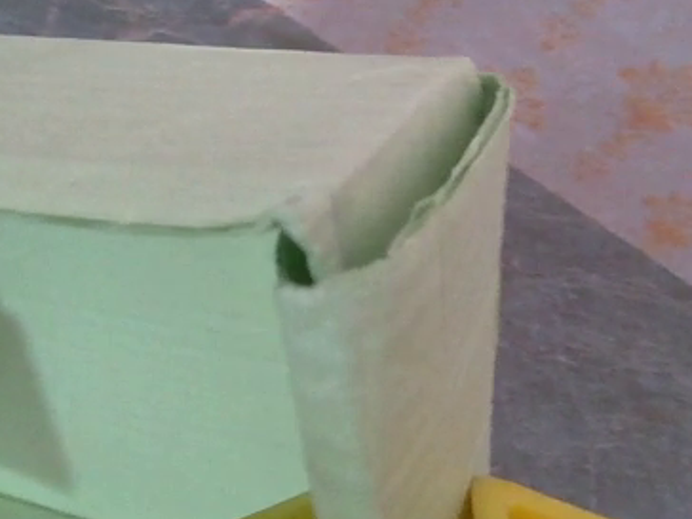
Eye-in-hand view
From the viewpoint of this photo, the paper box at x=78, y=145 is 6.7cm away.
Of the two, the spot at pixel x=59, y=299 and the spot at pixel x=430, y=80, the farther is the spot at pixel x=59, y=299.
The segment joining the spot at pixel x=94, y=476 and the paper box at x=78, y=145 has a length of 10.6cm.
